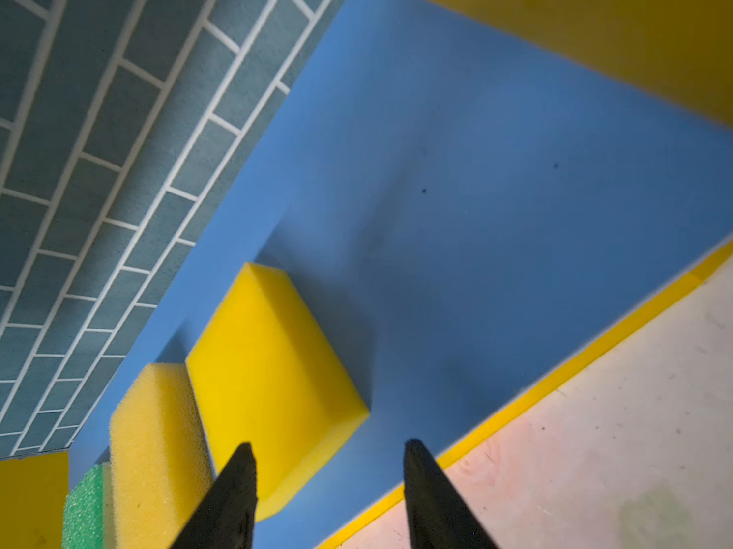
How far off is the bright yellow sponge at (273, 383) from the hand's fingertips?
4.2 cm
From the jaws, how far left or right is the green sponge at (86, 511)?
Left by 18.0 cm
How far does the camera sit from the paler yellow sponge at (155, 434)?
18.9 cm
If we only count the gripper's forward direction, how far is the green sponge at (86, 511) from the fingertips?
8.8 cm
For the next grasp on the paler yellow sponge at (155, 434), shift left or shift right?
Left
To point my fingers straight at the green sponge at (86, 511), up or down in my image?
Down
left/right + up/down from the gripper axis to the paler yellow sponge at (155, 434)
Left by 9.4 cm / down by 7.6 cm
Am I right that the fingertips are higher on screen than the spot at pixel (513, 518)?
Yes
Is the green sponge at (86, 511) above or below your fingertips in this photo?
Below
